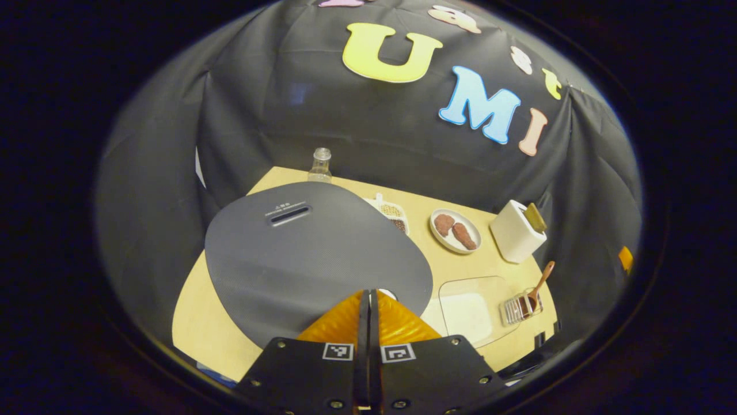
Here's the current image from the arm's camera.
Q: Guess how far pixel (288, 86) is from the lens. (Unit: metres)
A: 0.452 m.
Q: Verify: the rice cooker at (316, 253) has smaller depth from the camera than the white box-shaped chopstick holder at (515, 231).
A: Yes.
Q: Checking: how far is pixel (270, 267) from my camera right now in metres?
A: 0.144 m.
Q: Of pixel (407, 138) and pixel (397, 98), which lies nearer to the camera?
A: Pixel (397, 98).
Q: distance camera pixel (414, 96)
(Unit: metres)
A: 0.510 m.
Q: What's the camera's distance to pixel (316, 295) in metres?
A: 0.140 m.
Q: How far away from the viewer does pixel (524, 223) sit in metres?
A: 0.495 m.
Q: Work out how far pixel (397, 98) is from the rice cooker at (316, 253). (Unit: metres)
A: 0.620 m.
